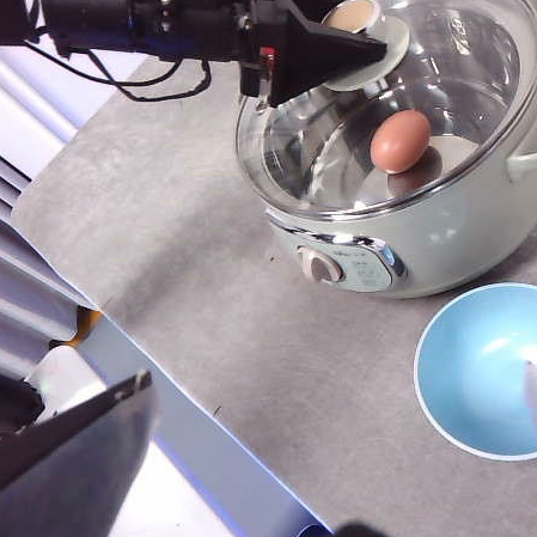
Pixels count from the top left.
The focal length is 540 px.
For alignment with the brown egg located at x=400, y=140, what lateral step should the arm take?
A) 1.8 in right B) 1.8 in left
A)
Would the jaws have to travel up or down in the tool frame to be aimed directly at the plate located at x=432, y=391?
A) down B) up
A)
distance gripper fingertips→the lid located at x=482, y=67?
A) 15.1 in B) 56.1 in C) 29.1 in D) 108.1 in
A)
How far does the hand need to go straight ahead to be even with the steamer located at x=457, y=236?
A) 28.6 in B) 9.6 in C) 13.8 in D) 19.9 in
B)
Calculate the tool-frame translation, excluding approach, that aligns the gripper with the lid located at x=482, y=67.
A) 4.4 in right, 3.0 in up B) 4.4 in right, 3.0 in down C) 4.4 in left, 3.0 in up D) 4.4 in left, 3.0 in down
A)
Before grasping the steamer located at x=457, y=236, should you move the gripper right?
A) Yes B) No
A)
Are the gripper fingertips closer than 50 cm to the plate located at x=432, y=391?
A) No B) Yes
B)
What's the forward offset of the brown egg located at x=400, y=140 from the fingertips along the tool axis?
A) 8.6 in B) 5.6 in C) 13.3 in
C)
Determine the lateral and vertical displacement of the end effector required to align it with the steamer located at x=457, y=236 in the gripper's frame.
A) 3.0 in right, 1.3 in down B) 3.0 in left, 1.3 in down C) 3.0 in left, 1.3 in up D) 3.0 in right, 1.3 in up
A)
